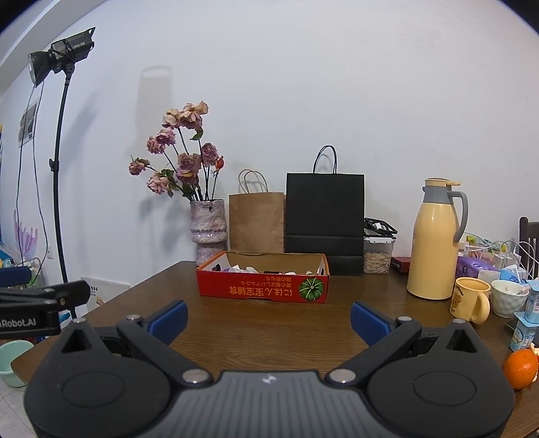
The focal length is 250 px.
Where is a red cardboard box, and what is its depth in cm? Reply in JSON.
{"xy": [263, 286], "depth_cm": 60.5}
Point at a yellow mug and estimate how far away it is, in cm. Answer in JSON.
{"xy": [470, 299], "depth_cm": 41.2}
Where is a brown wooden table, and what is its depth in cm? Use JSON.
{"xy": [269, 319], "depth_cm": 51.6}
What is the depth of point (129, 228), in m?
1.063
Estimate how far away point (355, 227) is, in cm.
77.5
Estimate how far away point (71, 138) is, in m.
1.039
